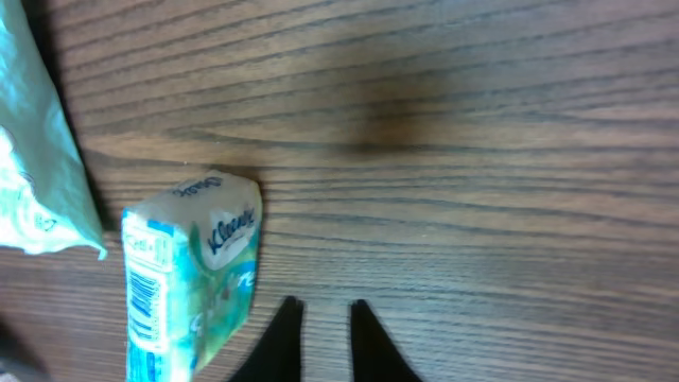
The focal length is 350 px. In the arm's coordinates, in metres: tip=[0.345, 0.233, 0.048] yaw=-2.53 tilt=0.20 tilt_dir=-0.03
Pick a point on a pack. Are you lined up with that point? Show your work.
Pack: pixel (191, 277)
Spot straight below the gripper: (358, 232)
Gap right in the image ≈ -0.047 m
Gap up in the image ≈ 0.002 m
Image right, in the arm's axes = (cos(yaw), sin(yaw)) = (cos(-2.53), sin(-2.53)) = (-0.819, -0.574)
Image up, in the arm's axes = (-sin(yaw), cos(yaw)) = (0.574, -0.819)
Move = gap right × image right + gap up × image up = -0.047 × (-0.819, -0.574) + 0.002 × (0.574, -0.819) = (0.040, 0.025) m
New position = tip + move = (0.345, 0.233) + (0.040, 0.025) = (0.385, 0.258) m
Distance to move = √(0.040² + 0.025²) = 0.047 m
Lined up (within 0.02 m)? 0.047 ≥ 0.02, so no
